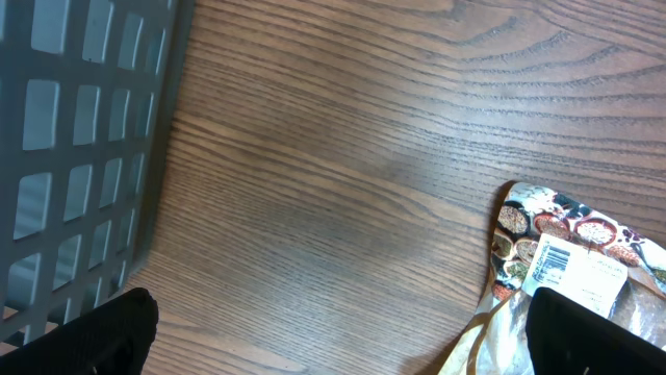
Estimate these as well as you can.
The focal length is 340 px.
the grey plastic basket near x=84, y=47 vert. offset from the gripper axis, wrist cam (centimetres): up: 6.3
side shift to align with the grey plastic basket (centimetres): left: 10.7
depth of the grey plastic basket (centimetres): 14.4
